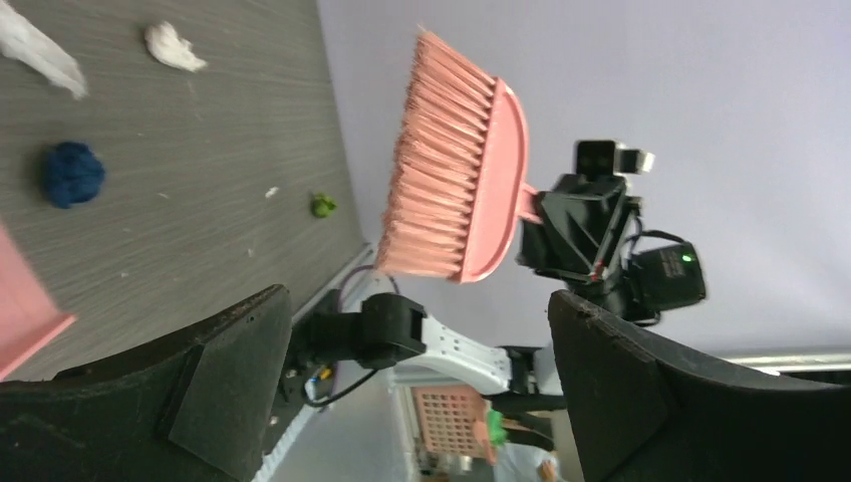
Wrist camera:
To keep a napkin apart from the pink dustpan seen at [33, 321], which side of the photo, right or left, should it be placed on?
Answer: Right
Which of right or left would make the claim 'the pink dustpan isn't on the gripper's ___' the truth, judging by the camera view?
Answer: Right
